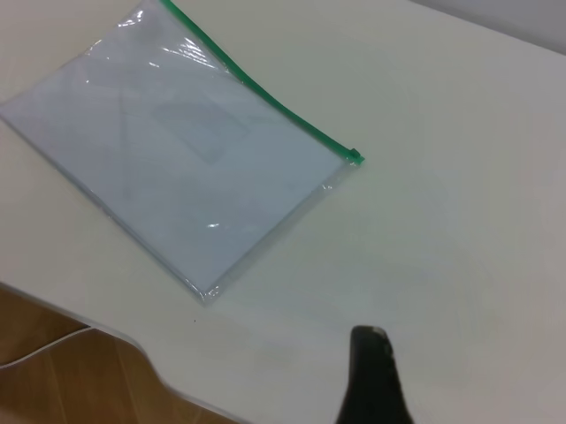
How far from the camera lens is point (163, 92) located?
23.56 inches

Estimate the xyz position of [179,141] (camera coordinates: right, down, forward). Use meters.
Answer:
(-0.104, -0.079, 0.567)

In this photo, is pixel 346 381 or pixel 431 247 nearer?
pixel 346 381

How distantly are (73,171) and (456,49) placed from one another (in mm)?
487

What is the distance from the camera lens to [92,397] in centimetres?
112.9

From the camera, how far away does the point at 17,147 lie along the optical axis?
0.541 metres

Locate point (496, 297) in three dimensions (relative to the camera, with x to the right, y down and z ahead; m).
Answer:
(0.208, 0.077, 0.517)

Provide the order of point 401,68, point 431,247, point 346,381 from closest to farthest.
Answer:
point 346,381 < point 431,247 < point 401,68

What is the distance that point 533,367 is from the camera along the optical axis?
48.5 centimetres

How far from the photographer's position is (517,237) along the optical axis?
0.555 metres

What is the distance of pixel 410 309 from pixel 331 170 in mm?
167

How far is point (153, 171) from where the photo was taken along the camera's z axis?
54.4 cm

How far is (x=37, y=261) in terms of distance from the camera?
0.483m

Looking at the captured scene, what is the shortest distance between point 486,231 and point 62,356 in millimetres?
956

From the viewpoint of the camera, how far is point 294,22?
681 mm

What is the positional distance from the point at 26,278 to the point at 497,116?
0.534 meters

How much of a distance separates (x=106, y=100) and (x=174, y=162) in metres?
0.109

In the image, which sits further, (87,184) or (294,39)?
(294,39)

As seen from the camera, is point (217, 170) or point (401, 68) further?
point (401, 68)

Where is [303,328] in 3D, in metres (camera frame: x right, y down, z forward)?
(0.023, 0.100, 0.479)

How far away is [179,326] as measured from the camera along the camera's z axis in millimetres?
466

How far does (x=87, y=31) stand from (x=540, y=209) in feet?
1.790

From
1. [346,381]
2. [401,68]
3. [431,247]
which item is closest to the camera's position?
[346,381]
